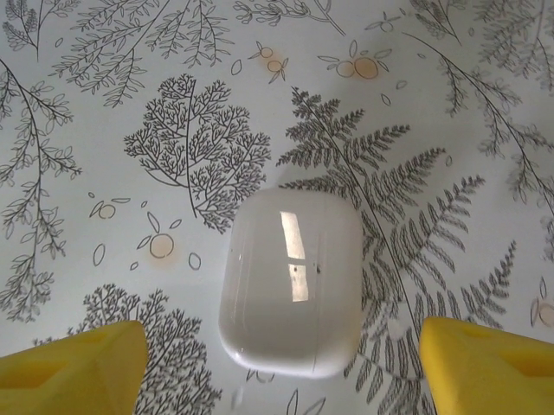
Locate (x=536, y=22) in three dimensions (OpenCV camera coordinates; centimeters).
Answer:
(13.6, -9.8, 17.7)

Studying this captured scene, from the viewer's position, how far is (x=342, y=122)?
148mm

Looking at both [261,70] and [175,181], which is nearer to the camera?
[175,181]

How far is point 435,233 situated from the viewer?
0.132 meters

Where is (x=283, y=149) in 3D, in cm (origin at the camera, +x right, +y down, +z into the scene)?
(0.2, -2.4, 14.2)

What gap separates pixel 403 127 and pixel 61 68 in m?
0.156

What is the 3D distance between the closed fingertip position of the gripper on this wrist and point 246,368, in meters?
0.029

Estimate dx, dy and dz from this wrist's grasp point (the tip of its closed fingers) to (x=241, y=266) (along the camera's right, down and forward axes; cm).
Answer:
(-1.3, -1.7, 1.2)

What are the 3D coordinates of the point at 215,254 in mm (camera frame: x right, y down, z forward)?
(-23, 17, 125)

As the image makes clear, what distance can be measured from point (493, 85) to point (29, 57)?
0.217 meters

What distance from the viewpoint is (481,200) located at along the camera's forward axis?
138 mm

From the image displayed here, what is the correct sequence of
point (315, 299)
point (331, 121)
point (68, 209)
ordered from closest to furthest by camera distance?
point (315, 299), point (68, 209), point (331, 121)

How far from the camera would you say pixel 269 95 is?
15.1cm

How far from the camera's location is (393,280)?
12.5 centimetres

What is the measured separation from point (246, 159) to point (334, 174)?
0.037 metres

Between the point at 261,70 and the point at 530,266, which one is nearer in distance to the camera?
the point at 530,266

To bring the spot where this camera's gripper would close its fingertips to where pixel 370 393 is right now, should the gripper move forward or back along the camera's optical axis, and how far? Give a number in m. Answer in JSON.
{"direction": "forward", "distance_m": 0.017}

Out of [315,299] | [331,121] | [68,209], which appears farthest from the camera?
[331,121]

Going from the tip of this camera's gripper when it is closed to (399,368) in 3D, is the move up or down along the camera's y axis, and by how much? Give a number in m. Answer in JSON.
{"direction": "down", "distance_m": 0.019}

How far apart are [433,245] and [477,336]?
0.057 meters

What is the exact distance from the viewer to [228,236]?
12.8cm

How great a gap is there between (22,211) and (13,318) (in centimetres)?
3.9

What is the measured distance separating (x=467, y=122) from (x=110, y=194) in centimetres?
15.6

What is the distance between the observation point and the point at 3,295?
11.6 centimetres

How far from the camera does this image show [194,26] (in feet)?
0.538

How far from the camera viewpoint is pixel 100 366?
0.072m

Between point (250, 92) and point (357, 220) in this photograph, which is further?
point (250, 92)
